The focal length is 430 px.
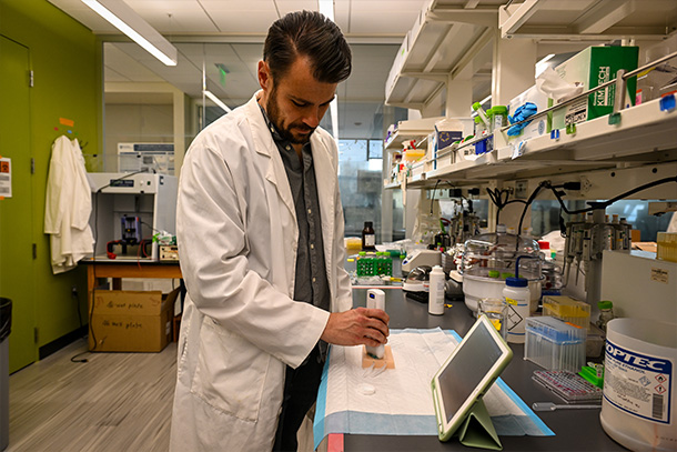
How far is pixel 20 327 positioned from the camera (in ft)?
10.9

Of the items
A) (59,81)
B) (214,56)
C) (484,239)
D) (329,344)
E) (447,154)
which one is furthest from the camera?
(214,56)

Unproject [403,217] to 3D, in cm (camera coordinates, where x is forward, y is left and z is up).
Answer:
(507, -77, 11)

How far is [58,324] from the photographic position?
375 centimetres

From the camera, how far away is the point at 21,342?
3.29 m

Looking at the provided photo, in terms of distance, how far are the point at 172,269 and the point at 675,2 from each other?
3.50 m

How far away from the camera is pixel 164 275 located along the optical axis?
11.8 feet

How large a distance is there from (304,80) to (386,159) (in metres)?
4.23

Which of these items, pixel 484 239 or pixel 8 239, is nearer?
pixel 484 239

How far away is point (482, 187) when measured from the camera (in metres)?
2.59

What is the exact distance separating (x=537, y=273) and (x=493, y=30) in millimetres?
991

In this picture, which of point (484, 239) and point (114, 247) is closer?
point (484, 239)

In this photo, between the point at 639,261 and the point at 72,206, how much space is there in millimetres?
3943

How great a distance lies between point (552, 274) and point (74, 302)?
4.12 meters

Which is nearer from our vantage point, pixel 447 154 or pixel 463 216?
pixel 447 154

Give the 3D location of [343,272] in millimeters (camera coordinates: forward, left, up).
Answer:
(1435, -17, -157)

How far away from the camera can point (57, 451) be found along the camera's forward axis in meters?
2.23

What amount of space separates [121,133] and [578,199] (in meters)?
4.63

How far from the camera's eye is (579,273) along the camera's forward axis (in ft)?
4.80

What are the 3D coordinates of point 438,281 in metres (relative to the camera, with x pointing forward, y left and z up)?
(1.55, -0.37, -0.20)

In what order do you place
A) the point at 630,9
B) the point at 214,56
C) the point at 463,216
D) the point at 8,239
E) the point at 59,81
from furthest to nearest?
1. the point at 214,56
2. the point at 59,81
3. the point at 8,239
4. the point at 463,216
5. the point at 630,9

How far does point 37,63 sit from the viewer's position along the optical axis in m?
3.54

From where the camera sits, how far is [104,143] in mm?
4609
